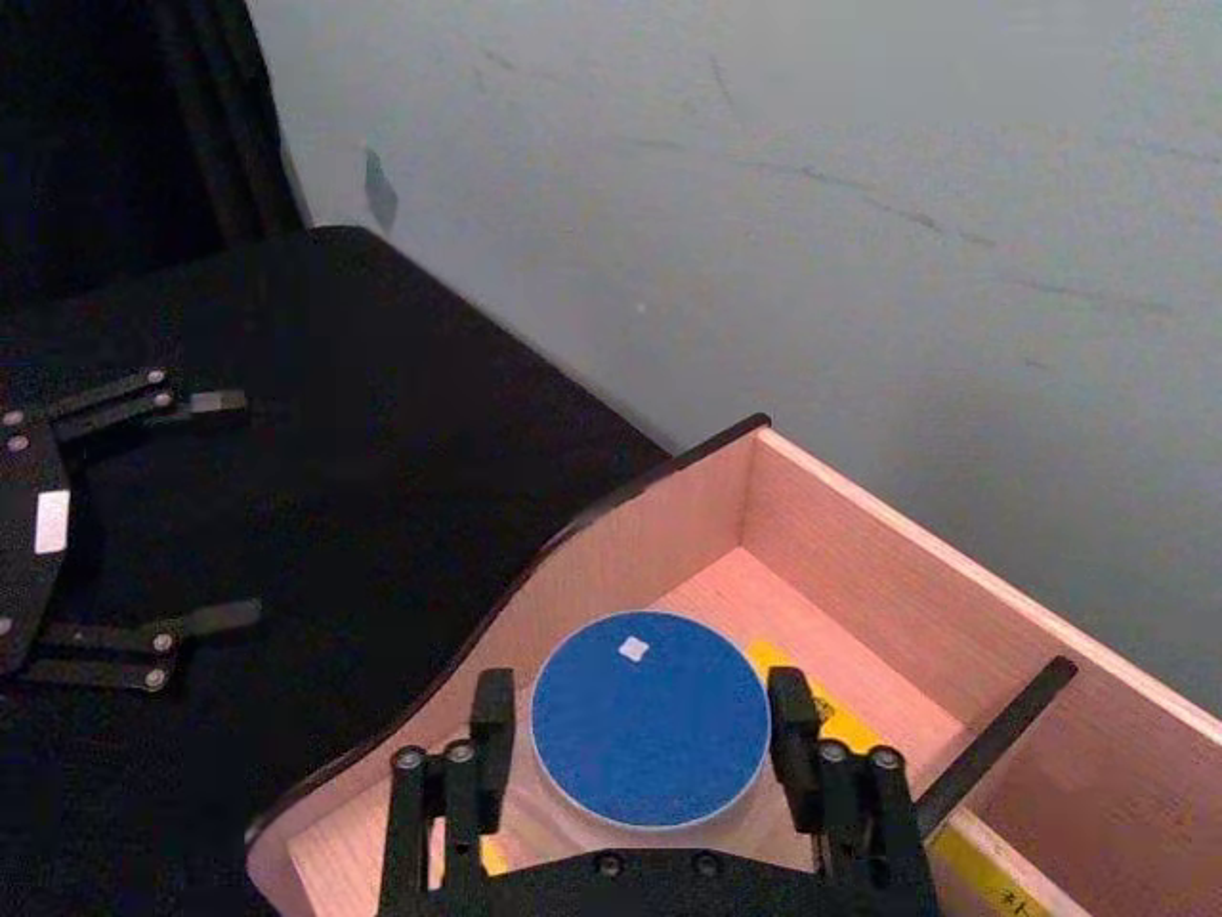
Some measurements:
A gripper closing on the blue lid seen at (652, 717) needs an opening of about 4 cm.
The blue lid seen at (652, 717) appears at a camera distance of 14 cm.
